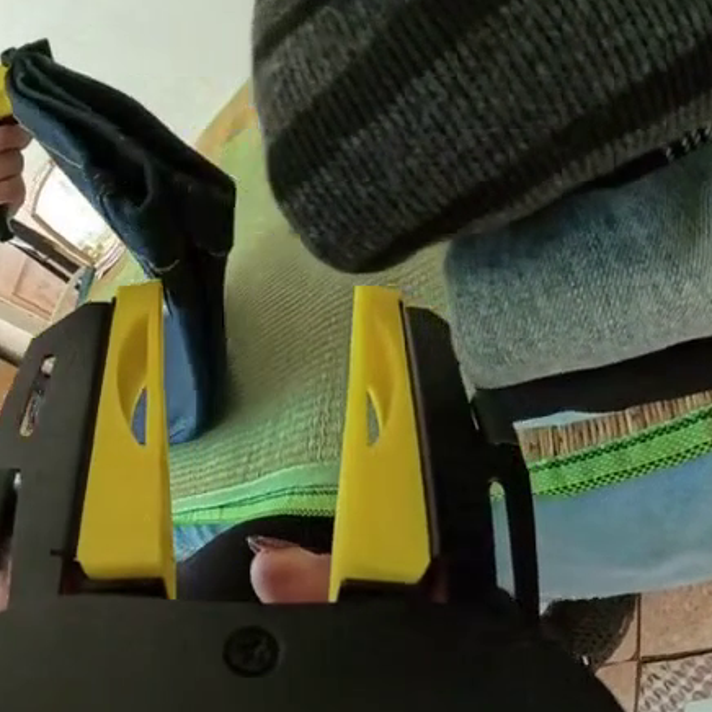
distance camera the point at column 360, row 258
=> 10 centimetres
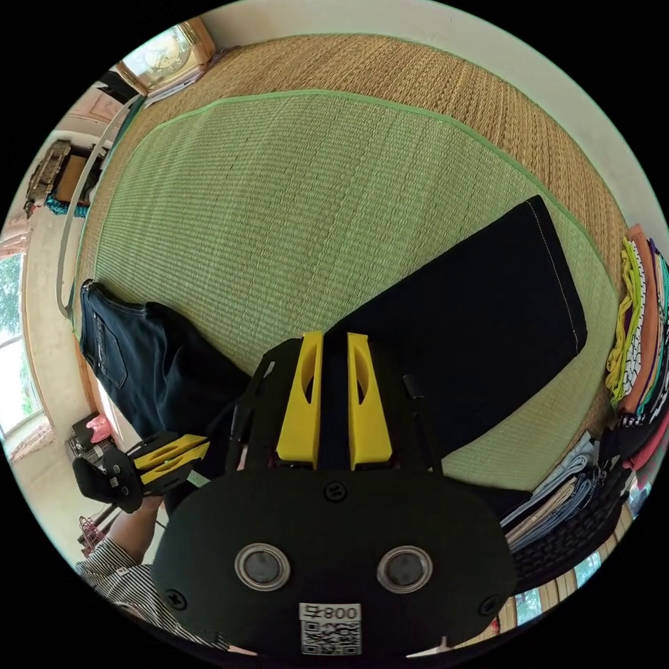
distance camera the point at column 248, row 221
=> 18 centimetres
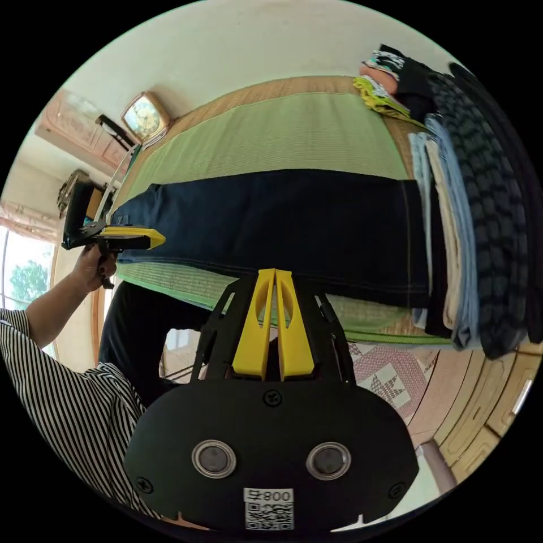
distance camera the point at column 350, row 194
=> 22 centimetres
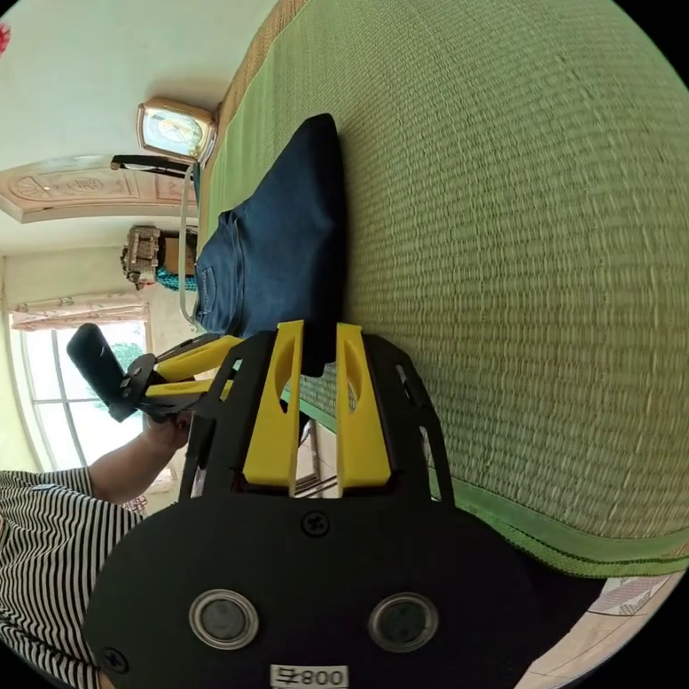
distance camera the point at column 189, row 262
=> 217 centimetres
